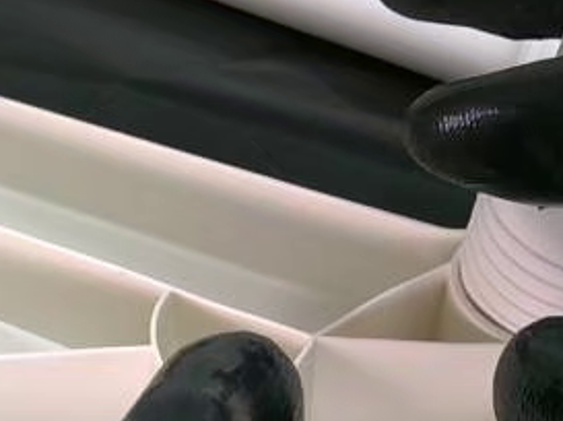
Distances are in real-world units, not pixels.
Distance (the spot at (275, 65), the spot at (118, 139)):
13.8 centimeters
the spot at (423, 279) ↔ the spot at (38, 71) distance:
23.7 centimeters
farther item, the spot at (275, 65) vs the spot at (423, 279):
the spot at (275, 65)
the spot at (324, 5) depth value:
37.2 centimeters
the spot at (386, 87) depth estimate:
35.1 centimeters
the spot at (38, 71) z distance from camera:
37.1 centimeters
